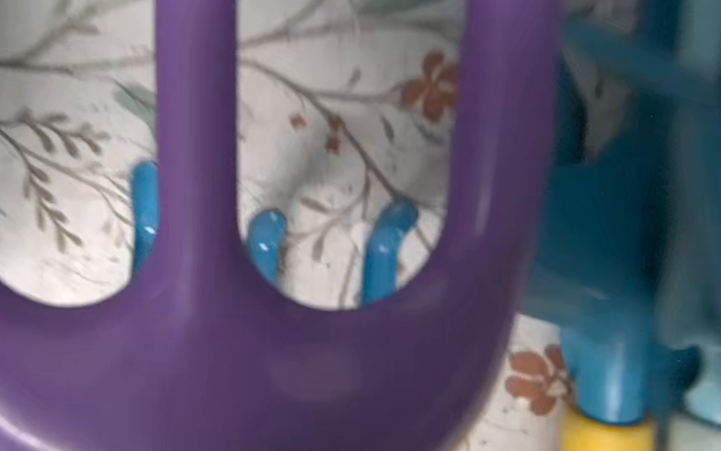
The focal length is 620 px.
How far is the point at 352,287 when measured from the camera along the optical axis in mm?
174

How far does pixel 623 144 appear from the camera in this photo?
0.527 ft

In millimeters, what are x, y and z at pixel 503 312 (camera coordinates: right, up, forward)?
(20, -12, 99)

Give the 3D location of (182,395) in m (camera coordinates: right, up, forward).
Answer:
(-0.024, -0.021, 0.078)

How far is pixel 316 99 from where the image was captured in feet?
0.544

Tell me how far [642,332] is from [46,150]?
0.157 metres

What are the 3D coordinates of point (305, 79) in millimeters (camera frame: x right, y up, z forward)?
(-16, 36, 165)

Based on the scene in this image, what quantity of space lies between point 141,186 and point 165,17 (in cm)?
9.6

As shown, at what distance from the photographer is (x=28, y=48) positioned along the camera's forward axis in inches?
6.27

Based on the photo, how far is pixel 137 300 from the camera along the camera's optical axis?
79 millimetres

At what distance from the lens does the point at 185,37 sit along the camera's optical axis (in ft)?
0.251

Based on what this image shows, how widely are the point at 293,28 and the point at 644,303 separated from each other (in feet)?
0.334

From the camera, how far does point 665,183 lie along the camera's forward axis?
158 mm

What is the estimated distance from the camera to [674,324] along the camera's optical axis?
0.152 meters

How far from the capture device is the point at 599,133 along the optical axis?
16.5 cm
